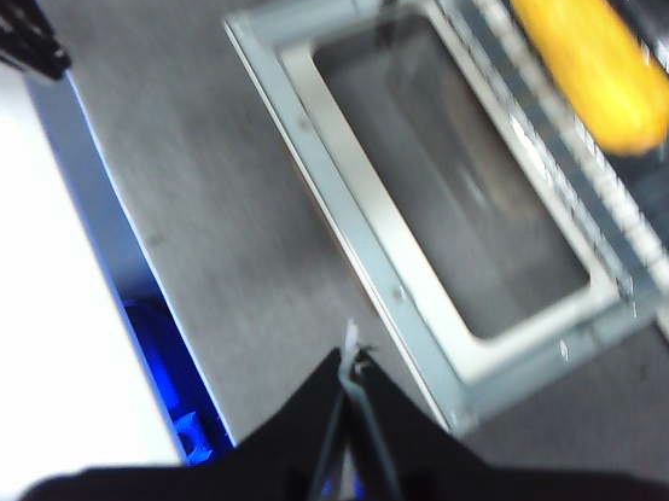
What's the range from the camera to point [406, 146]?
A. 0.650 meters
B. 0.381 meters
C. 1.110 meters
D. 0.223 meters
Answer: B.
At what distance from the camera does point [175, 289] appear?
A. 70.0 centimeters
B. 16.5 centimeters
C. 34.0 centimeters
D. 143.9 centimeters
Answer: C.
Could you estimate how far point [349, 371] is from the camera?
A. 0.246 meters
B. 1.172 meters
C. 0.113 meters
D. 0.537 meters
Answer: C.
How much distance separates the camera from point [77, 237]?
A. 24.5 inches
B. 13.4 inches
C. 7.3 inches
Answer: B.
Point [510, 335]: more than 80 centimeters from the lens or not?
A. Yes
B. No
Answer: B.
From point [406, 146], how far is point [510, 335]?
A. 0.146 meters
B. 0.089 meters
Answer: A.
